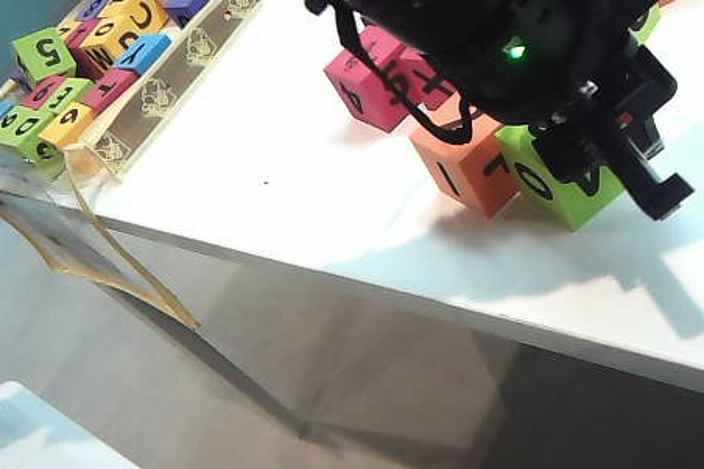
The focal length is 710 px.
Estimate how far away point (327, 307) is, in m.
1.528
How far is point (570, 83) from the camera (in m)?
0.267
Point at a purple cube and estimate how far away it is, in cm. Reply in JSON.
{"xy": [186, 3], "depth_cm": 74.5}
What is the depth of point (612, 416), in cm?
109.9
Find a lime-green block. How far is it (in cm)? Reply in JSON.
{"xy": [42, 55], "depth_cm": 81.2}
